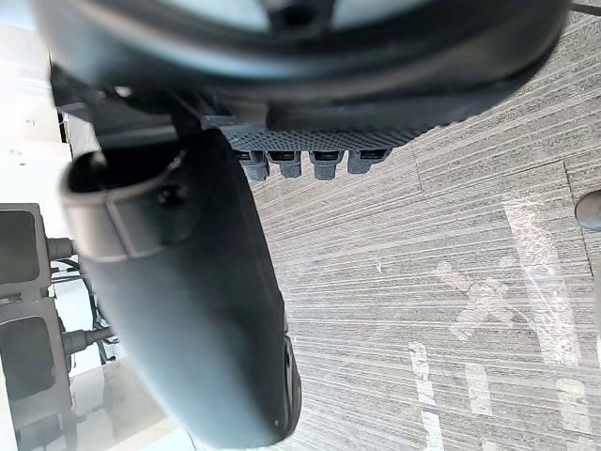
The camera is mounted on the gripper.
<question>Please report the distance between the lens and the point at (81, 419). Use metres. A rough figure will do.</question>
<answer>0.98 m from the camera.</answer>
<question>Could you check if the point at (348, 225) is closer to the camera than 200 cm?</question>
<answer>yep</answer>
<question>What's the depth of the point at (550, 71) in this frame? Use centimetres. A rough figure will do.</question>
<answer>Estimated at 48 cm.</answer>
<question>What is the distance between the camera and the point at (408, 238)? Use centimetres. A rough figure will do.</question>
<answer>Roughly 69 cm.</answer>
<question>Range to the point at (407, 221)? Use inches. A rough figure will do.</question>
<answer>27 in or so.</answer>
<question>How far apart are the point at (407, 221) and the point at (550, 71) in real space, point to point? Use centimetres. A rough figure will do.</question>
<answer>Roughly 37 cm.</answer>
